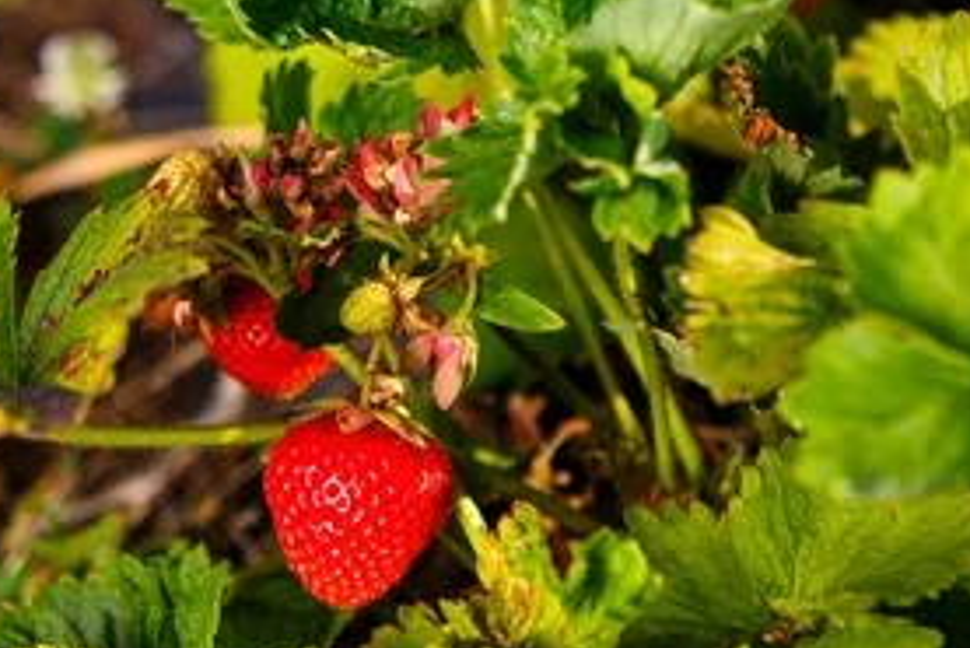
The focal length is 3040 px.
Judging by the image, how wide do you think the ripe red strawberry at pixel (355,506) is? Roughly is fine. Tell me briefly.
Answer:
roughly 0.03 m
